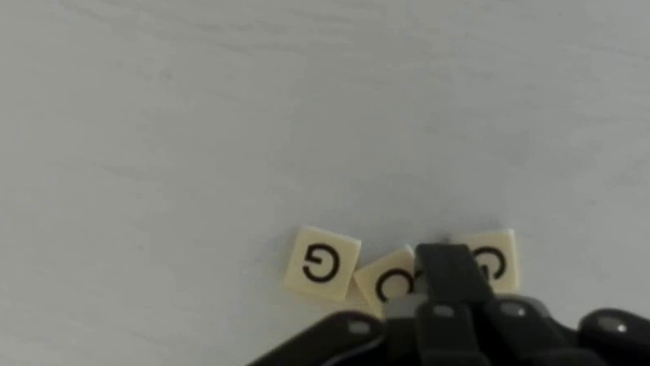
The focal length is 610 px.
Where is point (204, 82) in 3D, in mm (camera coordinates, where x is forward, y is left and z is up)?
(176, 34, 29)

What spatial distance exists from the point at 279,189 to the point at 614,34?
10.7 centimetres

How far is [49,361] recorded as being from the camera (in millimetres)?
183

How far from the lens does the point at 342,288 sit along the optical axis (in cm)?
17.8

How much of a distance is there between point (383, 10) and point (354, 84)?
22mm

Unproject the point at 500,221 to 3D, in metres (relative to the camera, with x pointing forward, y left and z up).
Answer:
(0.179, -0.052, -0.011)

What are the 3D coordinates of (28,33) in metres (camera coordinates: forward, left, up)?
(0.175, 0.083, 0.042)

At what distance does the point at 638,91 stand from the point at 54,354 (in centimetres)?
19.0

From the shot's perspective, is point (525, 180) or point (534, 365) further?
point (525, 180)

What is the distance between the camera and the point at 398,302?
0.163 m

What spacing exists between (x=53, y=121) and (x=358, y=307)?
0.104 m

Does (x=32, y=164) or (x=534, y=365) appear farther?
(x=32, y=164)

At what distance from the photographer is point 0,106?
0.579ft

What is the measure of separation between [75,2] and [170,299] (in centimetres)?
8.9

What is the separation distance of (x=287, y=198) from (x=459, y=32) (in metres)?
0.069

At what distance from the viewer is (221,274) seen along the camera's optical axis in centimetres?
18.0

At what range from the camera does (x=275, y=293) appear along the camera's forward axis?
181mm

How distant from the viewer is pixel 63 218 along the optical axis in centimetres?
17.9

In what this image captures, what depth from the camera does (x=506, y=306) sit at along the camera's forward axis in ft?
0.419

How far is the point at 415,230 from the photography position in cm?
17.9
